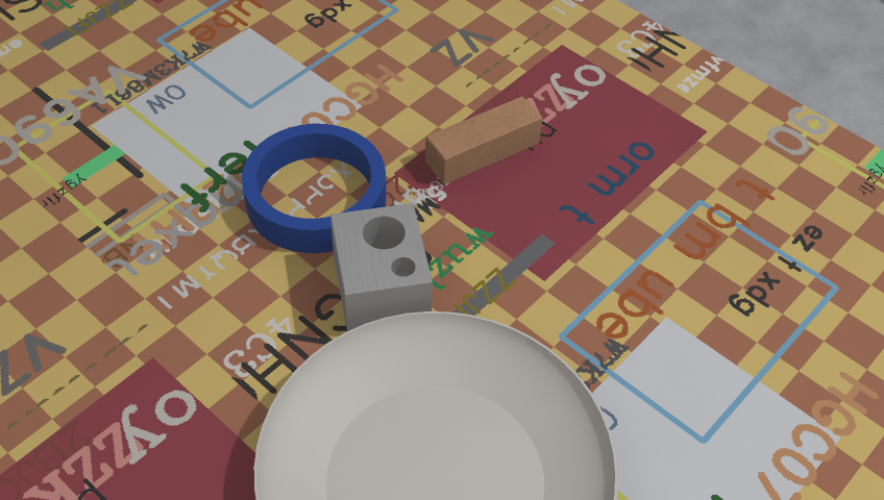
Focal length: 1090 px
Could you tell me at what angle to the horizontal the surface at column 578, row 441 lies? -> Approximately 30°
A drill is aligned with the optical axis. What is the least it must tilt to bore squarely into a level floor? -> Approximately 38°
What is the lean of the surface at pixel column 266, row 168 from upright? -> Approximately 0°
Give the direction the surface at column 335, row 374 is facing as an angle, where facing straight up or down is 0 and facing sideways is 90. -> Approximately 32°
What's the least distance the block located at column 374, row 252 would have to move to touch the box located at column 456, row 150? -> Approximately 6cm
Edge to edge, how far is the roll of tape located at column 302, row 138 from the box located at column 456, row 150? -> Approximately 3cm
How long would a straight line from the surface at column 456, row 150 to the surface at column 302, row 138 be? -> Approximately 11cm
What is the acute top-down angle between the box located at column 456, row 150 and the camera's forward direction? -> Approximately 57°
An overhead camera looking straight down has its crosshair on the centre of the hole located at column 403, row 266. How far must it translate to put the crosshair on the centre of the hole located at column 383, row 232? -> Approximately 3cm
